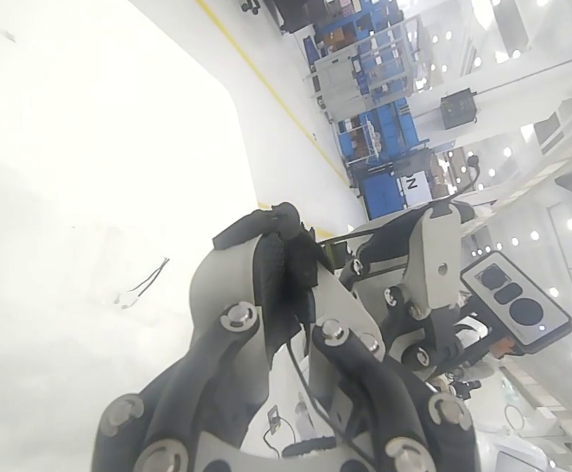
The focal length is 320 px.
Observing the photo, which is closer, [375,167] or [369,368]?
[369,368]

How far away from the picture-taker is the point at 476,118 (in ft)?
16.934

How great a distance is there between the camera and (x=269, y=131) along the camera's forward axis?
294.7 cm

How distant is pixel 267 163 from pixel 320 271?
2.663 metres

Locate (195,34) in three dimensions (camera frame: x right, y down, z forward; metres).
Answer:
(-0.570, -1.273, 2.126)

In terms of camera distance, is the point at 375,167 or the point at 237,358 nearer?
the point at 237,358

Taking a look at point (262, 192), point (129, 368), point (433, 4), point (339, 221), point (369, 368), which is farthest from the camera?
point (433, 4)

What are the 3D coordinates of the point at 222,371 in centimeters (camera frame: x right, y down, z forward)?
(-1.6, 3.5, 8.3)

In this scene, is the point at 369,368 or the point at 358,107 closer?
the point at 369,368

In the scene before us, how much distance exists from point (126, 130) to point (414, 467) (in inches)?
18.19

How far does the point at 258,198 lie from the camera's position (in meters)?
2.403

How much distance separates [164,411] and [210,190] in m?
0.523

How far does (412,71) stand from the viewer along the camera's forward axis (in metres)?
5.129

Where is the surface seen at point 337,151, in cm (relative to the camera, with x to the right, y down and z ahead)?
(89.5, -144.9, 563.7)

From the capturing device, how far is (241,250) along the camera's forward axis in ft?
0.399

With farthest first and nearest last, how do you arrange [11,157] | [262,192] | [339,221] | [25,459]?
[339,221], [262,192], [11,157], [25,459]

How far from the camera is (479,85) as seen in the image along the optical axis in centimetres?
494.6

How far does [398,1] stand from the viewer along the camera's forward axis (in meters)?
5.161

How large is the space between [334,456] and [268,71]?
366.7 centimetres

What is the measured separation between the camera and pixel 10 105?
299mm

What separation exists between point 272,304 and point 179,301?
34.5 cm

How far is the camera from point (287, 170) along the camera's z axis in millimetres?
3153

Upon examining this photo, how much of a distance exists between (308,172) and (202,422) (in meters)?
3.805
